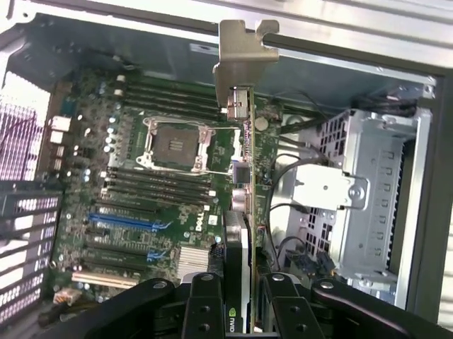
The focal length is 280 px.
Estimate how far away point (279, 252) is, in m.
0.379
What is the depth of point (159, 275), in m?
0.386
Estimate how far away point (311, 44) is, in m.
0.255
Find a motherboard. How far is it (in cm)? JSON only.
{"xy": [148, 153], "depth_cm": 39.0}
